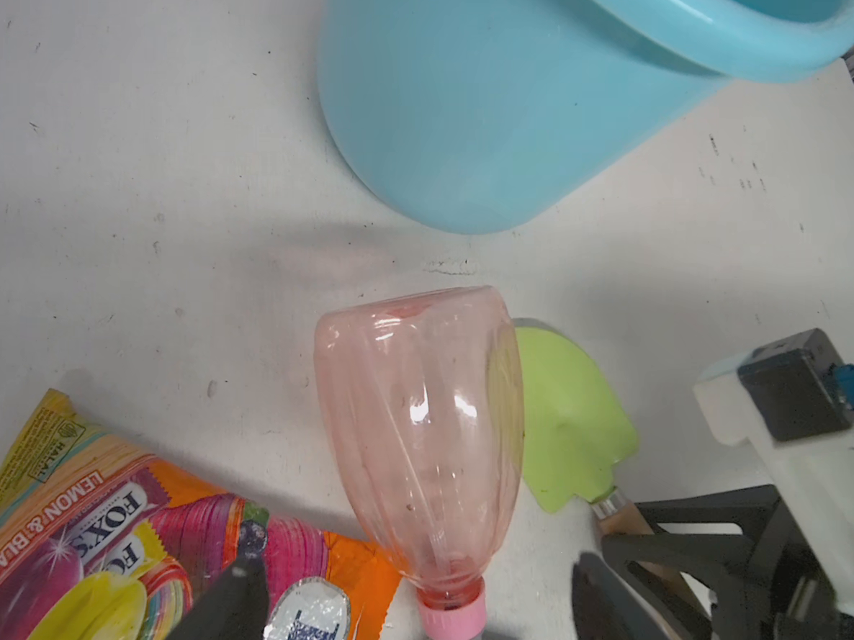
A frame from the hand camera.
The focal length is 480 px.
Looking at the candy bag @ (104, 538) and the pink translucent spray bottle @ (416, 361), the one closer to the robot's fingers is the pink translucent spray bottle.
